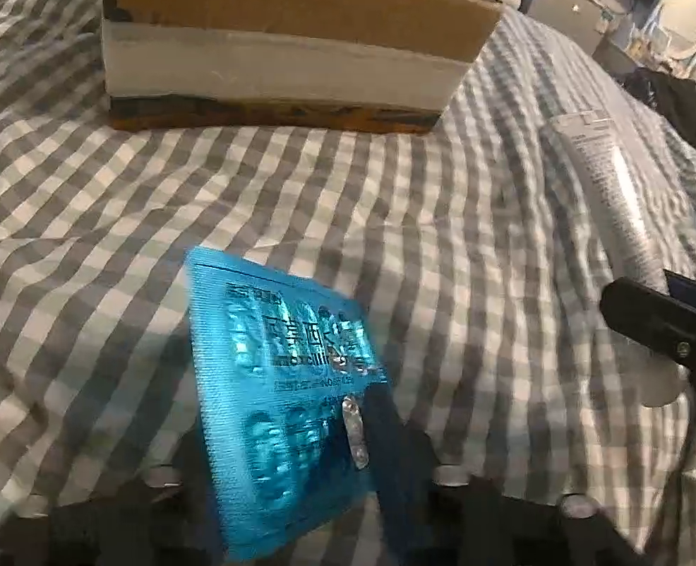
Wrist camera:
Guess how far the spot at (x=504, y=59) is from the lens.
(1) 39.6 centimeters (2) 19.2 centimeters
(1)

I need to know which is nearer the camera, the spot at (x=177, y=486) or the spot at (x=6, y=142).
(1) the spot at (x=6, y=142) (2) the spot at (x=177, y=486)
(2)

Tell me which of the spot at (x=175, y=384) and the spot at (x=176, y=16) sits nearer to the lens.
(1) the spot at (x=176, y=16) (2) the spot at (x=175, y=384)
(2)

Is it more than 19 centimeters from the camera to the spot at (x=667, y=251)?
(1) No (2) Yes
(2)

